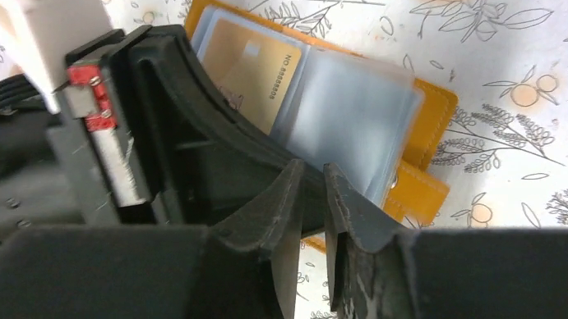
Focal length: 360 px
**Sideways distance, fingertips to the gold card? A rough figure will do. Reply in plain English.**
Something like 3 cm left.

**how far do the fingers have to go forward to get to the gold card
A rough figure will do. Reply in plain English.**
Around 7 cm forward.

